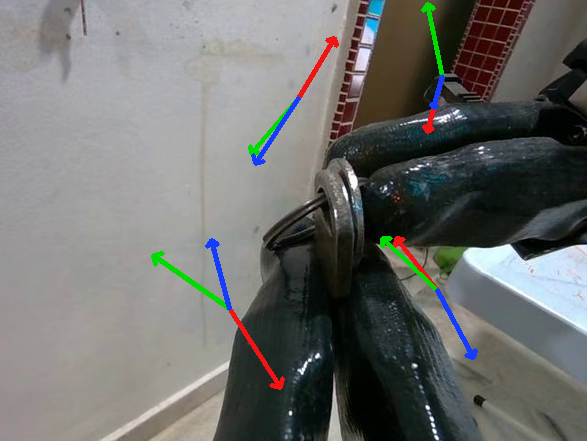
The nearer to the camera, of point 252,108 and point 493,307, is point 493,307.
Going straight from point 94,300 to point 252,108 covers 406 mm.
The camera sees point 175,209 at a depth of 616 mm.
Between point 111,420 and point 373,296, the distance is 883 mm.
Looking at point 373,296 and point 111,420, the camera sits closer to point 373,296.
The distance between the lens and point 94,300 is 584 mm.
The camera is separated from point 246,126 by 644 mm.
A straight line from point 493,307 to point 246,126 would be 474 mm long.
